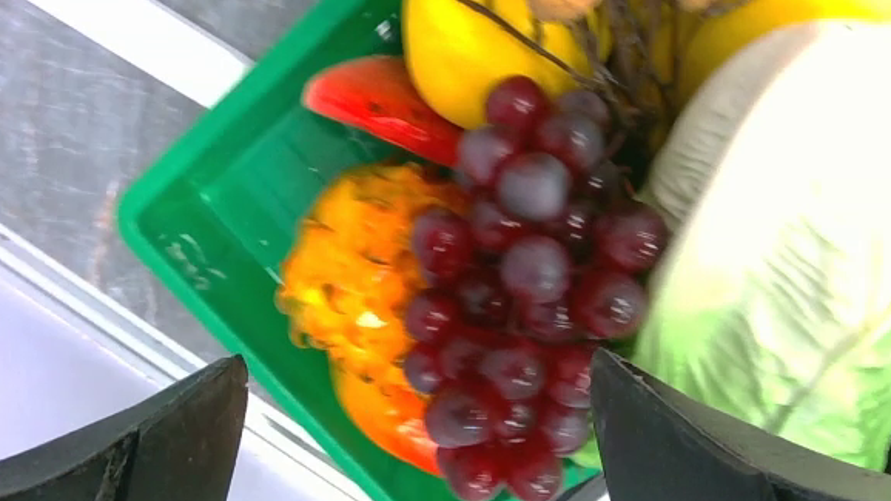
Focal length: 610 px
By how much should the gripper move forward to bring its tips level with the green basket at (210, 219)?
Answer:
approx. 0.164 m
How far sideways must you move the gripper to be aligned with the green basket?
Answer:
left: 0.116 m
